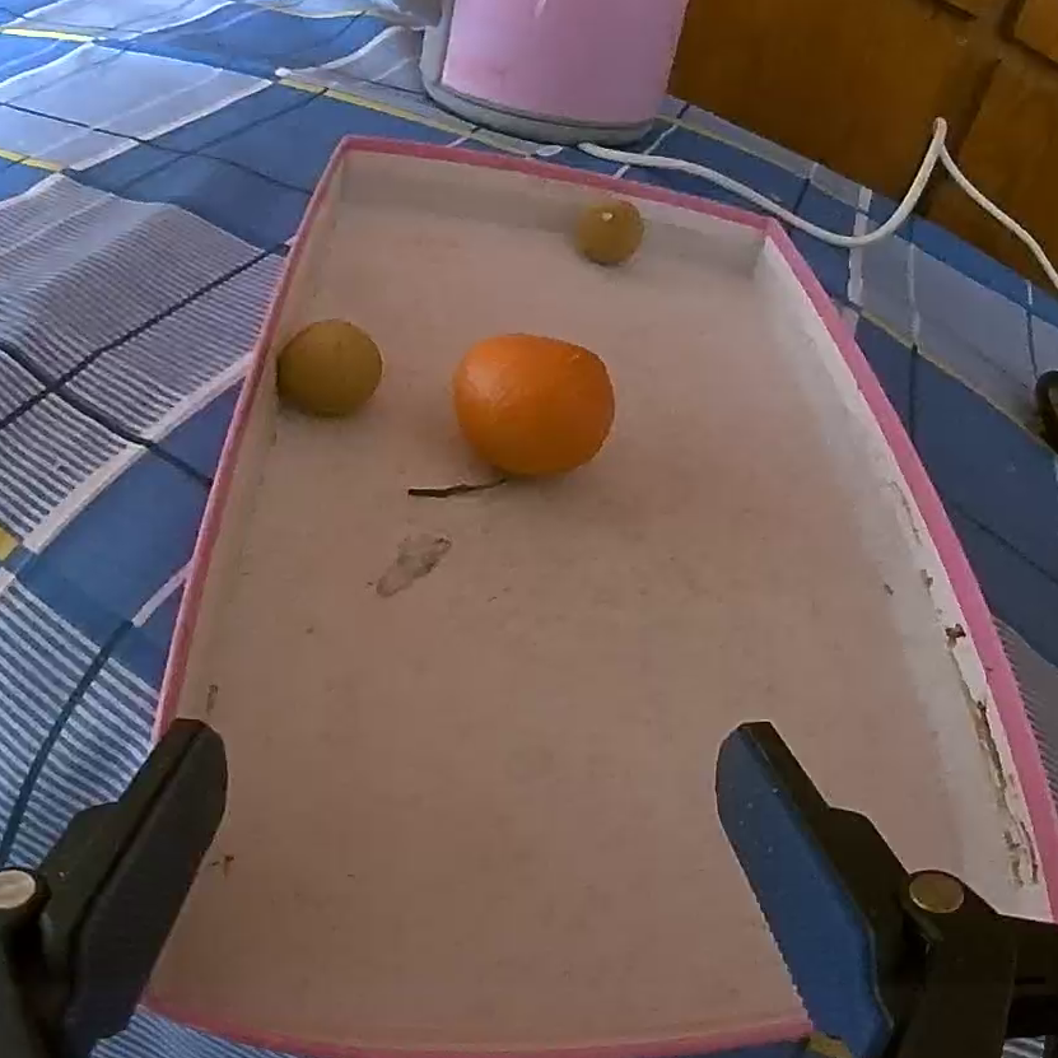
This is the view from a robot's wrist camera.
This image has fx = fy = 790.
From the wrist camera view, can you tell which is longer in reality, the dull green-brown round fruit located at (330, 368) or the round orange citrus fruit located at (535, 402)?
Answer: the round orange citrus fruit
which way does the dull green-brown round fruit located at (330, 368) need to move to get to the round orange citrus fruit located at (535, 402)? left or right?
Answer: right
